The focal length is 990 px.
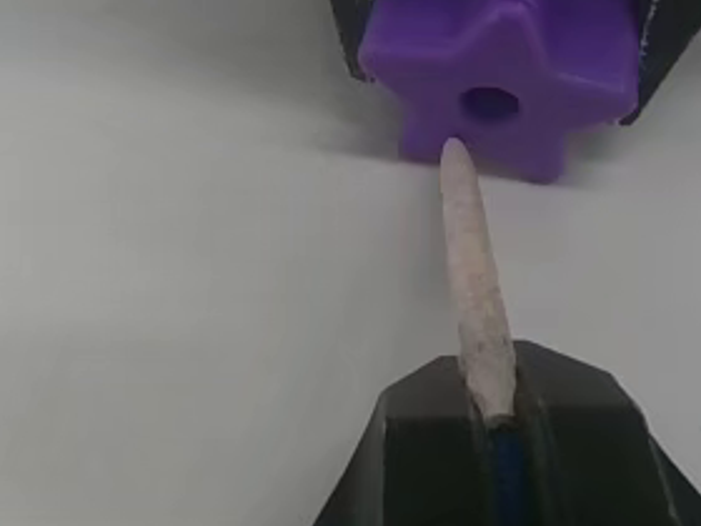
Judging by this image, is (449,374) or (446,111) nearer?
(449,374)

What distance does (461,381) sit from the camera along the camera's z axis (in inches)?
3.28

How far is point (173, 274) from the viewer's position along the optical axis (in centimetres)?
12.5

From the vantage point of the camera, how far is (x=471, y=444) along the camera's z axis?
7.1 centimetres

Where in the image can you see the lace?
(481,306)

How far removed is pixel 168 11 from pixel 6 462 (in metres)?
0.070

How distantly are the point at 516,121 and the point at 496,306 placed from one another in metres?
0.026

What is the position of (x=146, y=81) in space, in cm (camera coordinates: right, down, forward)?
(-2.9, -2.6, 14.1)

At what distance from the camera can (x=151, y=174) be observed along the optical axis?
13.3 centimetres

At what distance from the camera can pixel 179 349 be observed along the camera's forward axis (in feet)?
0.392

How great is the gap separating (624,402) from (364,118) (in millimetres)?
72

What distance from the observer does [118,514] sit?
0.360ft

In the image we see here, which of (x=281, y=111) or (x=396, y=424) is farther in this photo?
(x=281, y=111)

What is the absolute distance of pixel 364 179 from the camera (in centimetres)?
13.2

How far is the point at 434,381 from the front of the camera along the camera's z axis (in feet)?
0.271

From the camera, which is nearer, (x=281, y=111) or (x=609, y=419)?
(x=609, y=419)

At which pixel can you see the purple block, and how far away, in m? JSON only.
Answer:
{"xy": [501, 48], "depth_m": 0.110}

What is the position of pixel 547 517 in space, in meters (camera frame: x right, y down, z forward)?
(0.013, 0.017, 0.066)

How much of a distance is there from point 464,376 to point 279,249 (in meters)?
0.044
